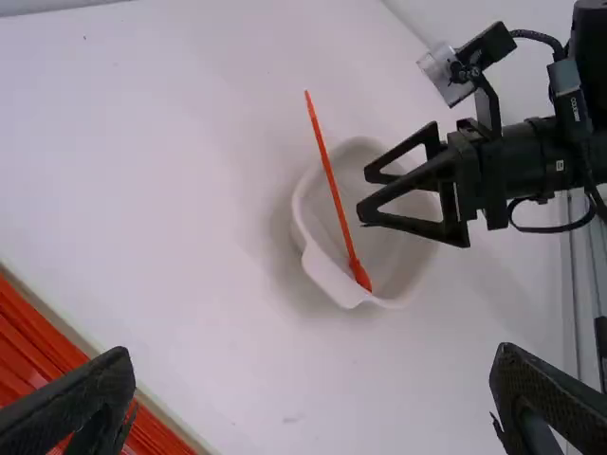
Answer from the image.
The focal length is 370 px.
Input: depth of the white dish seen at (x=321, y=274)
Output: The white dish seen at (x=321, y=274) lies at roughly 0.292 meters from the camera.
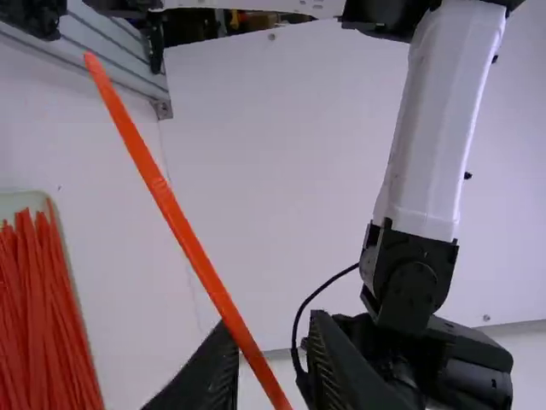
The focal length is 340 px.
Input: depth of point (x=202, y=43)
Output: Point (x=202, y=43) lies at roughly 0.748 meters from the camera.
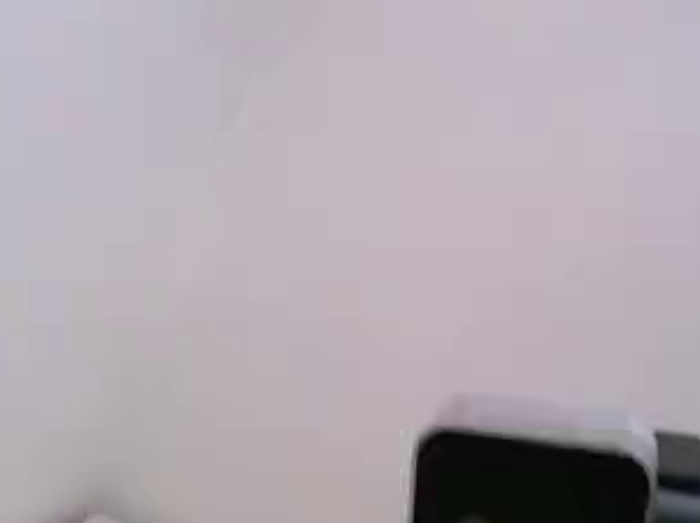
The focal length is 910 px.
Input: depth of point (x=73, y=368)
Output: Point (x=73, y=368) lies at roughly 0.843 meters from the camera.
